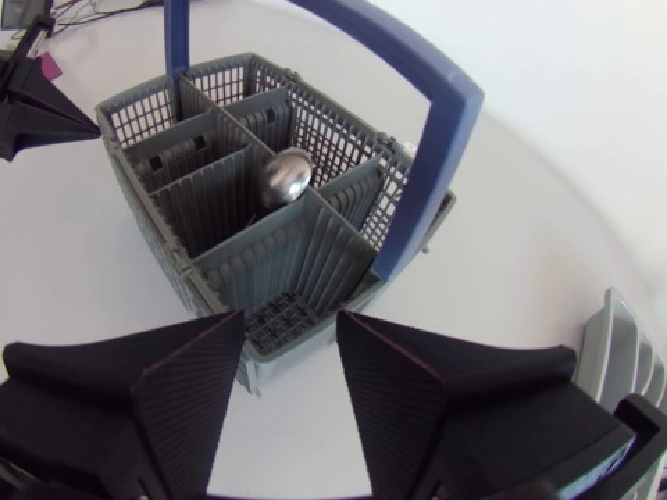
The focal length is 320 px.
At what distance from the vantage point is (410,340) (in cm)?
8.4

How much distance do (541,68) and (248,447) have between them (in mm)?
676

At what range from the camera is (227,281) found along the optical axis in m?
0.198

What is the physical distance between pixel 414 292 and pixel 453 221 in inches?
4.47

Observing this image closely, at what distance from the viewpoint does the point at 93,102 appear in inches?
13.23

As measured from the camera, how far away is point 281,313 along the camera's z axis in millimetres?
231

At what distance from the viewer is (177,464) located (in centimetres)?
5.9

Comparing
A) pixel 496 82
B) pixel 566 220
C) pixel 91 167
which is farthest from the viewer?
pixel 496 82

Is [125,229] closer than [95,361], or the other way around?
[95,361]

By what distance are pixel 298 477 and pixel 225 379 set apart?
13.5 centimetres

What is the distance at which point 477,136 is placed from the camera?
18.57 inches

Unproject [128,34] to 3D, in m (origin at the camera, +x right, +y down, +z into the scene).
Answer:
(-0.457, -0.500, 0.484)

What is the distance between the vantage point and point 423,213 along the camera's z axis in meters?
0.113

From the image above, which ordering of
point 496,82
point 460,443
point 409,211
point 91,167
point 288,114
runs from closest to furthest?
point 460,443 < point 409,211 < point 288,114 < point 91,167 < point 496,82

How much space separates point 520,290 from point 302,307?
0.251m

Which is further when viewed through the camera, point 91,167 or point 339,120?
point 91,167

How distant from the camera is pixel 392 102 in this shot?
1.523 ft

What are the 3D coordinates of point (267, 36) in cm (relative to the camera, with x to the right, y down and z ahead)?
(-12.4, -43.8, 53.2)

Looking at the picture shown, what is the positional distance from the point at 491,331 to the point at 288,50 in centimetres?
55.8

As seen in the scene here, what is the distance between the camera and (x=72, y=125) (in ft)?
0.499

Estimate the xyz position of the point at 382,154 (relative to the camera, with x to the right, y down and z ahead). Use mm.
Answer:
(34, -63, 202)

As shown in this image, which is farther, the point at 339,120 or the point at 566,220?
the point at 566,220

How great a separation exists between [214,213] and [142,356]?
0.568 feet
